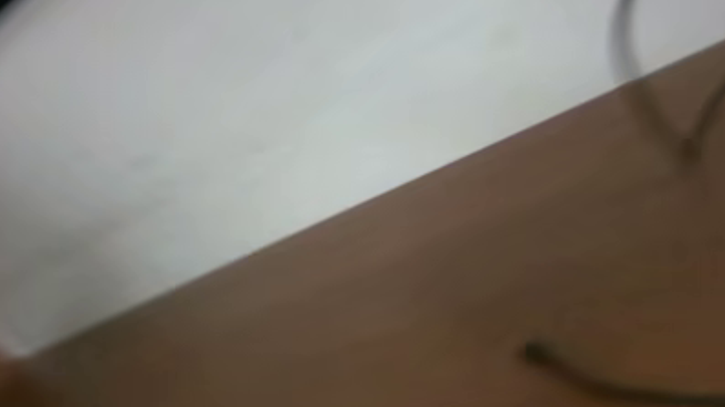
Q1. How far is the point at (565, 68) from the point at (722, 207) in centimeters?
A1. about 26.4 centimeters

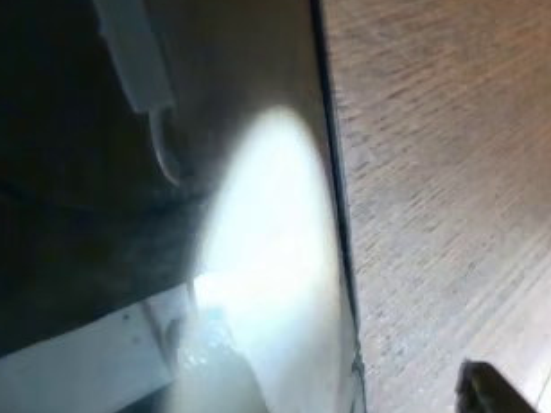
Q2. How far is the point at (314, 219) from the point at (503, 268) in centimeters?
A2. about 10.0 centimeters

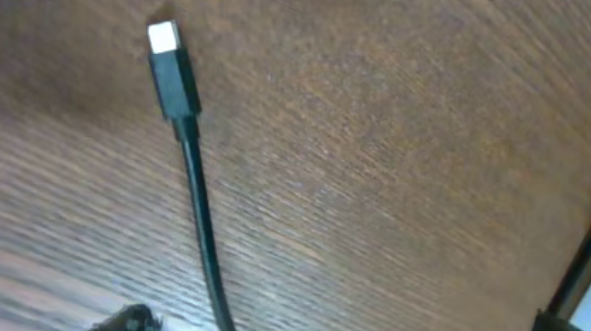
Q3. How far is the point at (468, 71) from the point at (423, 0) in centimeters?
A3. about 3.4 centimeters

